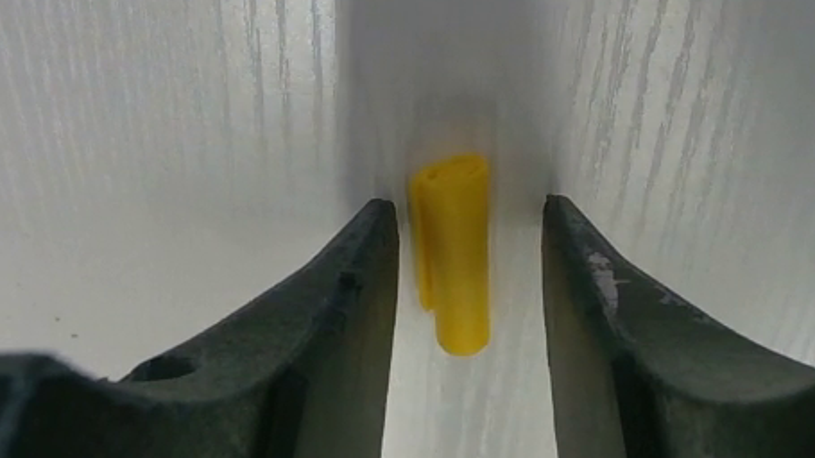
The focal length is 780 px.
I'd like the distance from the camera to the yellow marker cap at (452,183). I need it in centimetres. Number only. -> 14.1
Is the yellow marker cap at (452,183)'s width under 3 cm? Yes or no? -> yes
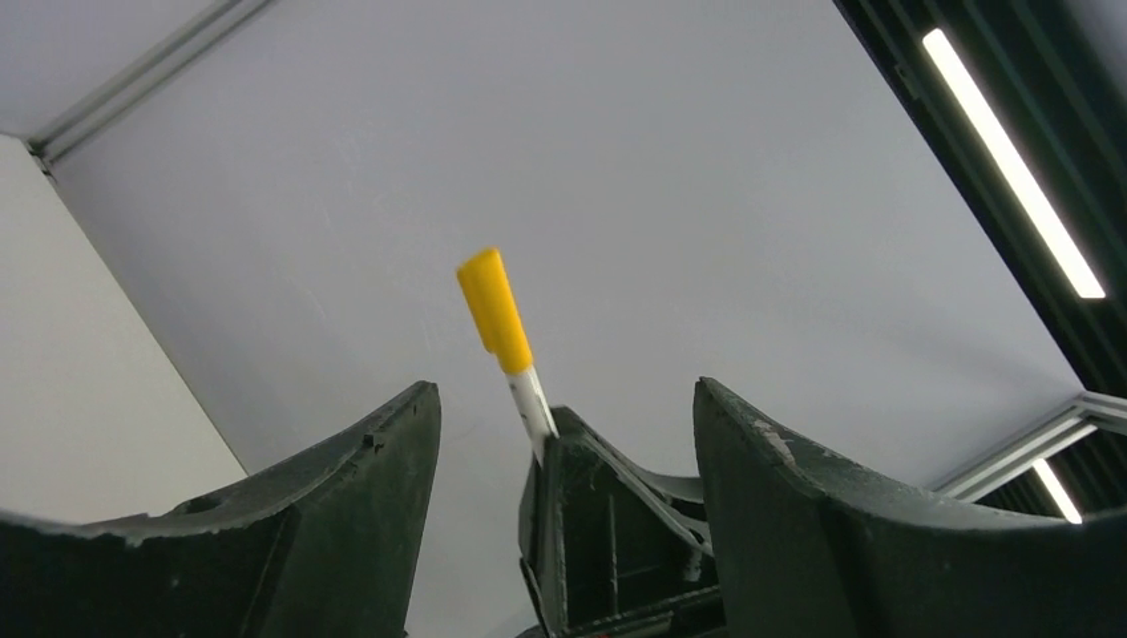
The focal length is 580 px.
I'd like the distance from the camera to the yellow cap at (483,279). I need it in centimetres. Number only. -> 16.5
